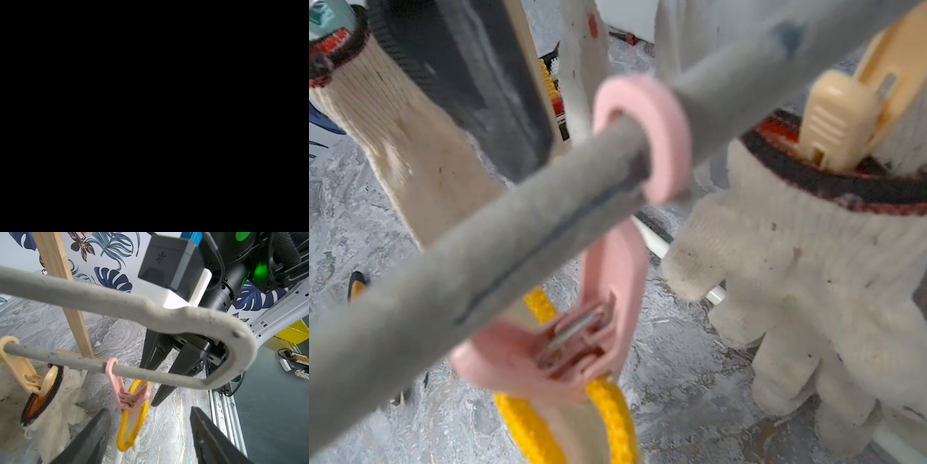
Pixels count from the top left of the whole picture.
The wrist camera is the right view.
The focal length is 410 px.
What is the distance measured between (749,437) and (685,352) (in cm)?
7.1

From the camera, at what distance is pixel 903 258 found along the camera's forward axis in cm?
13.1

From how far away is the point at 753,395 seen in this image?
30.3 cm

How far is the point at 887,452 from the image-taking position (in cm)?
27.7

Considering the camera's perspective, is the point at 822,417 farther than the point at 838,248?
Yes

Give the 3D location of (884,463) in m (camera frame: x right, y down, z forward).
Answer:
(0.168, 0.138, 0.273)

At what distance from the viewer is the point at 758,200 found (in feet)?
0.495

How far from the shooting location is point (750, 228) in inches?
6.44

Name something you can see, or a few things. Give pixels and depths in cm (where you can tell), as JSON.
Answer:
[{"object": "pink clip", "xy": [561, 339]}, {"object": "dark red-black cuff", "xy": [855, 189], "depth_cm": 12.5}]

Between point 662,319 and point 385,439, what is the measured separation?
259mm

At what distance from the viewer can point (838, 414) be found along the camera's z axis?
0.935 feet

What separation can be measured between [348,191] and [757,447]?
54.7 centimetres

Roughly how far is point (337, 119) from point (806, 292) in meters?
0.214

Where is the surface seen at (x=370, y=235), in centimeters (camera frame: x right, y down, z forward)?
(-30.1, 0.4, 46.3)

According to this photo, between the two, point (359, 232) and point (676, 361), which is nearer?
point (676, 361)

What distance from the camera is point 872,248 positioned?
0.133 metres

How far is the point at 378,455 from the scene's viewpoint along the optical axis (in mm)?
318

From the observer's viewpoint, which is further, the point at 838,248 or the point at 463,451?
the point at 463,451
